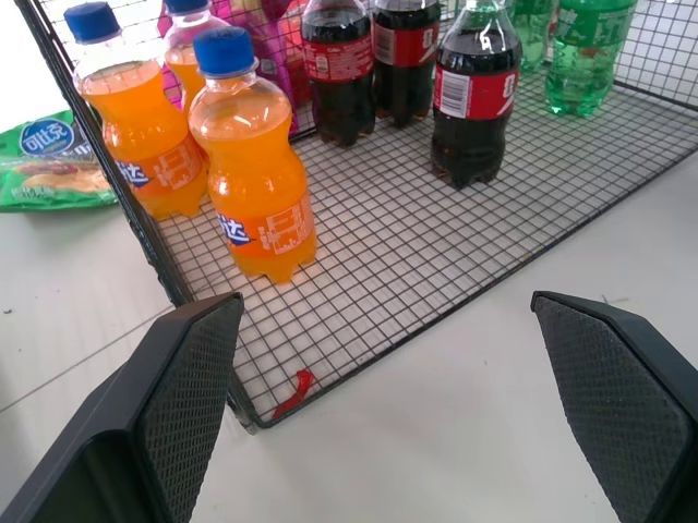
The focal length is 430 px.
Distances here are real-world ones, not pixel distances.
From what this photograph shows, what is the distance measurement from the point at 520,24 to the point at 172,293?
44.4 cm

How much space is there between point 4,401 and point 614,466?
12.45 inches

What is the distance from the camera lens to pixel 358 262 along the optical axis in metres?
0.306

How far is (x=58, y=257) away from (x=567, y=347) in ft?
1.225

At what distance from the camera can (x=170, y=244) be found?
33.5cm

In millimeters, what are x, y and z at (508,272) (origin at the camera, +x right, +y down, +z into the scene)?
(107, 6, 283)

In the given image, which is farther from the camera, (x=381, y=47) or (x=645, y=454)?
(x=381, y=47)

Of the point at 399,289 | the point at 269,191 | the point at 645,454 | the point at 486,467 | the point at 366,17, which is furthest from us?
the point at 366,17

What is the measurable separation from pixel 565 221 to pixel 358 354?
0.187 meters

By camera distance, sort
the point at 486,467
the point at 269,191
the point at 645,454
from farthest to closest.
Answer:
1. the point at 269,191
2. the point at 486,467
3. the point at 645,454

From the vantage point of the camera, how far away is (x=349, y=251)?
314 mm

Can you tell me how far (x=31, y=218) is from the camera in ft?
1.231

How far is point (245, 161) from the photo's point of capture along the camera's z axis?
9.04 inches

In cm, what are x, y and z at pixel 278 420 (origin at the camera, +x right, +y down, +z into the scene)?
(-3.7, 8.4, 22.9)

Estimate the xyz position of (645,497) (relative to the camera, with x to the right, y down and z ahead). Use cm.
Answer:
(4.6, 3.6, 6.5)

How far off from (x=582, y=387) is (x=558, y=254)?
0.232 meters

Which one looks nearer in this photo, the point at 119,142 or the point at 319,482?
the point at 319,482

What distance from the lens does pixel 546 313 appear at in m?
0.100

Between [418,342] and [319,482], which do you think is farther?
[418,342]

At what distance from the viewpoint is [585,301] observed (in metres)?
0.090

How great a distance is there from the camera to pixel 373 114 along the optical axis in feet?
1.282

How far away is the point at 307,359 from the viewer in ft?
0.840

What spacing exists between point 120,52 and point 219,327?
0.852ft
